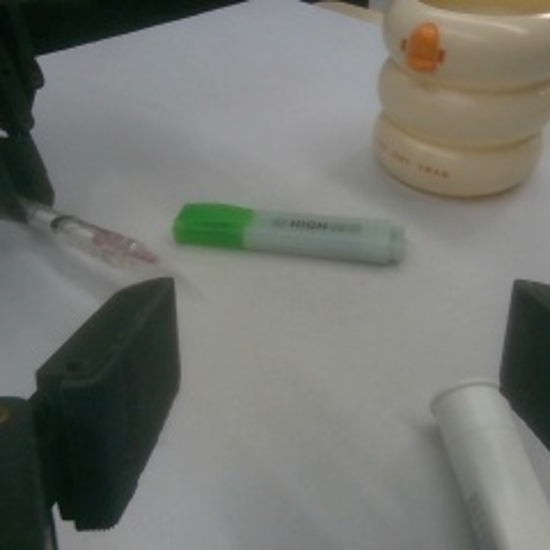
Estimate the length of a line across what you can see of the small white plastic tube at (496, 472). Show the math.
Real size ≈ 2.3 cm
Edges: (460, 488), (528, 460)
Size in the image = √((528 - 460)² + (488 - 460)²) = 74 px
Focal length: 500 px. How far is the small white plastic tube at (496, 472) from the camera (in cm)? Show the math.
Depth = focal length · real size / size in the image = 500 · 2.3 / 74 = 15.5 cm
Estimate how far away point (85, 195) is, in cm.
30.6
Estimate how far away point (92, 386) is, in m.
0.065
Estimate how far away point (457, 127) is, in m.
0.265
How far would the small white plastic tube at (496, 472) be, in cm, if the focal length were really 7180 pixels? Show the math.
Depth = focal length · real size / size in the image = 7180 · 2.3 / 74 = 223.2 cm
